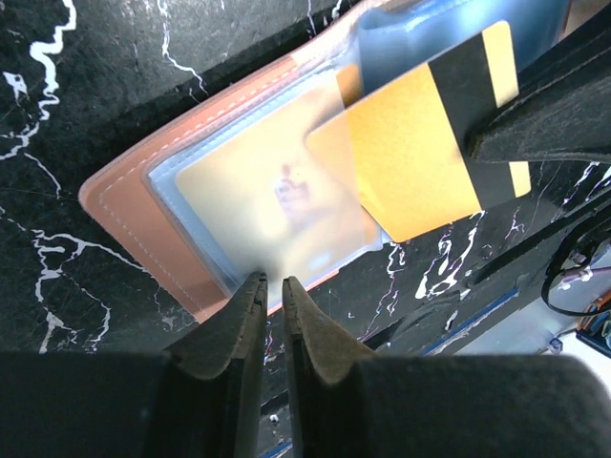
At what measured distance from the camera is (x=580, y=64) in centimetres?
10.5

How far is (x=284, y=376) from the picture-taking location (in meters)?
0.232

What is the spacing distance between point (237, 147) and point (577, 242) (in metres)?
0.375

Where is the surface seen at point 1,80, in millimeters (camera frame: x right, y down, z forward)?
(-57, -28, 73)

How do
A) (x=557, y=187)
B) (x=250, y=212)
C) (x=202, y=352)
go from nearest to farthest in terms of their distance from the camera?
(x=202, y=352), (x=250, y=212), (x=557, y=187)

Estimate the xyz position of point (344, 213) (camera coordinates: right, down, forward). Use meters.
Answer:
(0.013, -0.005, 0.143)

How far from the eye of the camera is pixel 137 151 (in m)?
0.096

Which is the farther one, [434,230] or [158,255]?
[434,230]

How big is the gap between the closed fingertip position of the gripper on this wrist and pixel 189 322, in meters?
0.035

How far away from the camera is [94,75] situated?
0.081 m

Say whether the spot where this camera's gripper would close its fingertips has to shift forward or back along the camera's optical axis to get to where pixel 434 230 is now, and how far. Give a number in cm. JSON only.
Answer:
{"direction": "forward", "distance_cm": 6.7}

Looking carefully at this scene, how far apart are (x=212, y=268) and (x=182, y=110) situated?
0.172ft

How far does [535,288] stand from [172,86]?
436mm

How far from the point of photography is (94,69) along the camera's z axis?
81 mm

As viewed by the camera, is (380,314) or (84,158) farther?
(380,314)

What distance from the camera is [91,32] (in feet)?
0.251

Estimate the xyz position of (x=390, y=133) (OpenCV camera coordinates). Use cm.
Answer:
(2.4, -2.7, 12.0)

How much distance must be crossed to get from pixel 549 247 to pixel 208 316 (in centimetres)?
33.1

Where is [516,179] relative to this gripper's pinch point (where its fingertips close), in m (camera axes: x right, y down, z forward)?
(0.086, -0.036, 0.001)

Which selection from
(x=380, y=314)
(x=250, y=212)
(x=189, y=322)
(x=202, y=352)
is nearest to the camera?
(x=202, y=352)

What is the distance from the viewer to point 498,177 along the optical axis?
0.145 m

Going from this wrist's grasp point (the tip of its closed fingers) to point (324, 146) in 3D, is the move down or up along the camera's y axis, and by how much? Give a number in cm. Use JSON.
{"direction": "up", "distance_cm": 4.3}

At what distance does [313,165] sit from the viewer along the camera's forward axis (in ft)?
0.400

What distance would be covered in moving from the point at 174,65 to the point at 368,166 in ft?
0.212

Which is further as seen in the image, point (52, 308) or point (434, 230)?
point (434, 230)

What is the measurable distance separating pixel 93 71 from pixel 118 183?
0.027 metres

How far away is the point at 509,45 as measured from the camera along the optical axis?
10.4 centimetres
